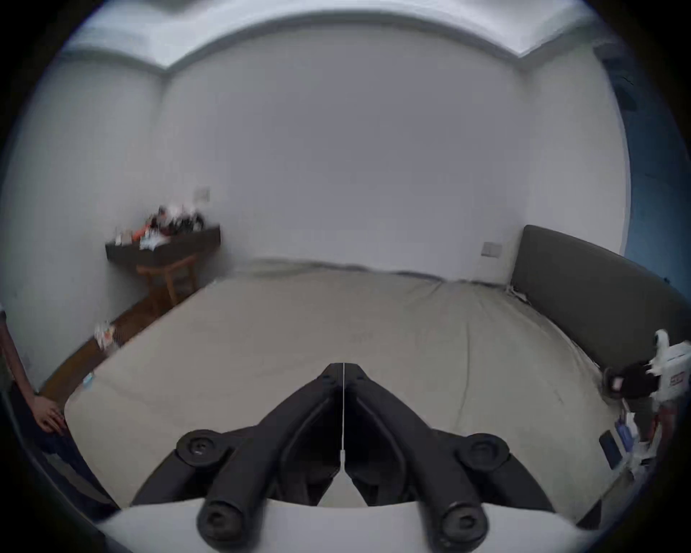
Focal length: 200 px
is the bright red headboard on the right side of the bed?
the headboard is on the right, but it's dark grey, not bright red.

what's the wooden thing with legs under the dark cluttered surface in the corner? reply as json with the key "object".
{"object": "stool"}

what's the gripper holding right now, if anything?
nothing, it's empty

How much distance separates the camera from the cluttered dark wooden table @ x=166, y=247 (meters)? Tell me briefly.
About 0.874m from the camera.

